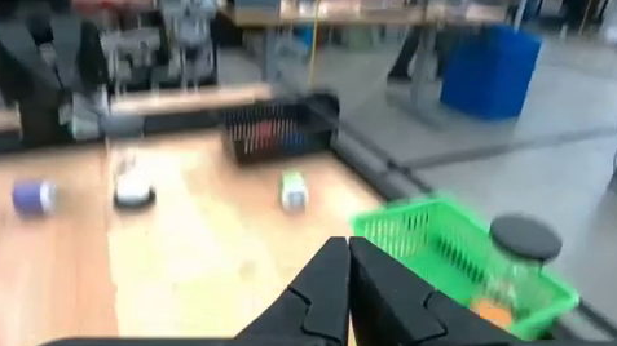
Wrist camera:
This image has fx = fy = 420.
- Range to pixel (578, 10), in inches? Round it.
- Approx. 207 in
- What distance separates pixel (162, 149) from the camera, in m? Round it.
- Approx. 0.59 m
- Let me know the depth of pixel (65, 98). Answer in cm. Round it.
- Approx. 27 cm
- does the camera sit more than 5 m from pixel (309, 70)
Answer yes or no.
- No
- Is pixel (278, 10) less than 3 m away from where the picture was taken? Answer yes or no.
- Yes
